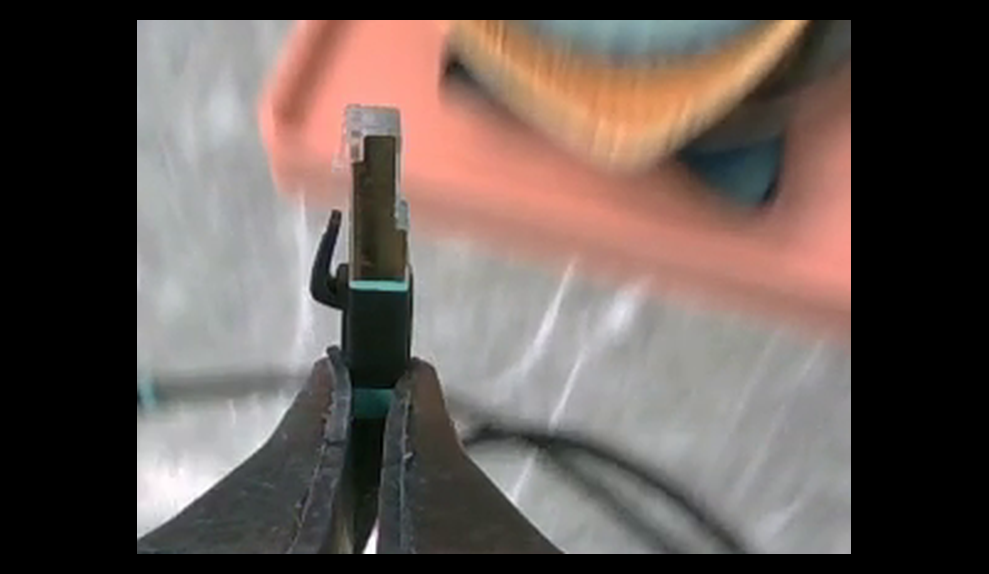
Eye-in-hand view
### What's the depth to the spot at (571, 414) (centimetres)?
Approx. 41.3 cm

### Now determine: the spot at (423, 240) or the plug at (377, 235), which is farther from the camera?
The spot at (423, 240)

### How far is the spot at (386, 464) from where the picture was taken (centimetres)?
Approx. 10.0 cm

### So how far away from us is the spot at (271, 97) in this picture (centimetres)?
Approx. 43.6 cm

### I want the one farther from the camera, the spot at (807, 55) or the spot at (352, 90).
The spot at (352, 90)

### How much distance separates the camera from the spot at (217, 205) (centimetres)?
Approx. 46.3 cm

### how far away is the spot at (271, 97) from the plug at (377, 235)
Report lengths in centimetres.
Approx. 32.7 cm

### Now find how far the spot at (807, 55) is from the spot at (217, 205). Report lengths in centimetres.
Approx. 27.3 cm

